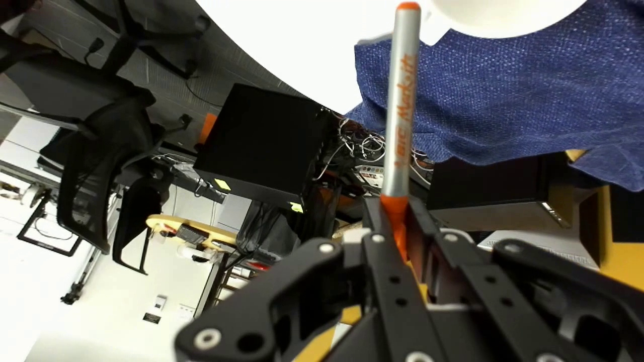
### Which is the far one, the mug at pixel (x=507, y=15) or the marker at pixel (x=403, y=101)?
The mug

### As seen in the photo, which lies farther from the camera: pixel (x=615, y=281) or pixel (x=16, y=260)?
Pixel (x=16, y=260)

### I'm wondering how far the marker at pixel (x=403, y=101) is from pixel (x=16, y=260). (in centimeters)
435.1 cm

### By how much does the camera's distance to pixel (x=233, y=124) exceed its distance to pixel (x=583, y=56) (centimeters)?
158.6 cm

### Which is closest to the camera between pixel (x=52, y=144) and pixel (x=337, y=312)?
Pixel (x=337, y=312)

### Report the point-to-point distance between pixel (x=583, y=56) and the mug at pixel (x=507, y=15). (in centimeters)
9.2 cm

### How far does the camera sit from pixel (x=138, y=22) (centimeters)?
161.4 cm

### What distance is there between pixel (x=52, y=144) and pixel (x=615, y=281) (centimeters)?
201.7 cm

